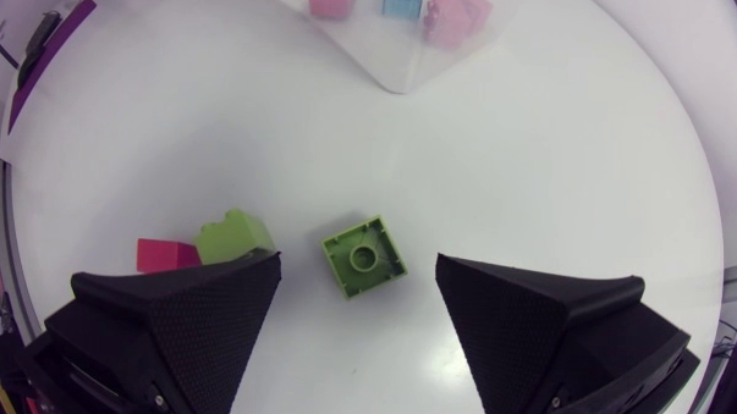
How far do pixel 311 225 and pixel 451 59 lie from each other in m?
0.153

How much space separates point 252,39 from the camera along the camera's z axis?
0.184m

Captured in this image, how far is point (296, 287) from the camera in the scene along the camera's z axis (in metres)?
0.145

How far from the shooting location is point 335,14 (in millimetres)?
179

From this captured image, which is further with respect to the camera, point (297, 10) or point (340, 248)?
point (297, 10)

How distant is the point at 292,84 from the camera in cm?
17.4

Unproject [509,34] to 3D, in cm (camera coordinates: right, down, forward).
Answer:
(13.4, -15.8, 19.9)

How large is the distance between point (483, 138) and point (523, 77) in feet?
0.270

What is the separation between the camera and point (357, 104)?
17.2 centimetres

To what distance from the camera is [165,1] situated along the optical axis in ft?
0.672

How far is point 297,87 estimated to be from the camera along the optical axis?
0.568 feet

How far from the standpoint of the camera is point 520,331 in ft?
0.183

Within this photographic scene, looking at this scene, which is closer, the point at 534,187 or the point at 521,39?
the point at 534,187

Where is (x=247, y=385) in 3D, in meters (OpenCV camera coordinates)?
(-0.070, 0.107, 0.129)

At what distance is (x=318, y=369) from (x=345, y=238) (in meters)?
0.077

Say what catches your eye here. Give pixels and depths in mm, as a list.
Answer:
- light green brick (236, 233): 119 mm
- green square brick (363, 258): 133 mm
- red brick (165, 253): 115 mm

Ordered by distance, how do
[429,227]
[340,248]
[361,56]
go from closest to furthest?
[340,248] < [429,227] < [361,56]

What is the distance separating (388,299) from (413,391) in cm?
5.9
